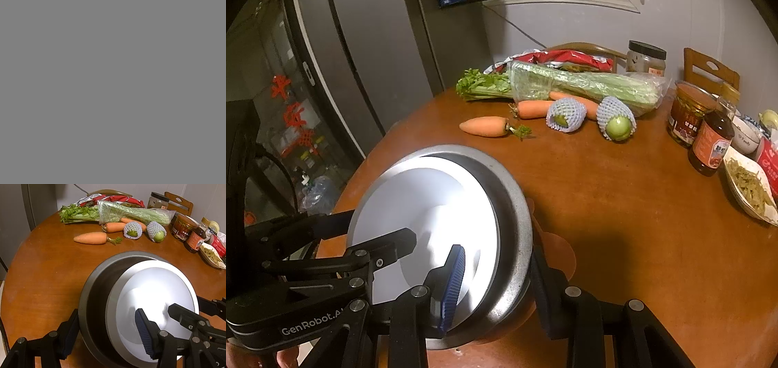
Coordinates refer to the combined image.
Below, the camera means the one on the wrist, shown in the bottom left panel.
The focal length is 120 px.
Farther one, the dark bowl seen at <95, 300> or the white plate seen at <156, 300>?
It would be the white plate.
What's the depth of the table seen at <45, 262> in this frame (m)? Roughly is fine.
Close to 0.24 metres.
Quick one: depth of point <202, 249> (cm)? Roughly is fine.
Close to 36 centimetres.
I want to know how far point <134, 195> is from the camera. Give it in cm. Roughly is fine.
The depth is 110 centimetres.
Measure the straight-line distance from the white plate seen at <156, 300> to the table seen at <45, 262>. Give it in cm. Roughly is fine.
approx 25 centimetres
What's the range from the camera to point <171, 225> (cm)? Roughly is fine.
Estimated at 51 centimetres.
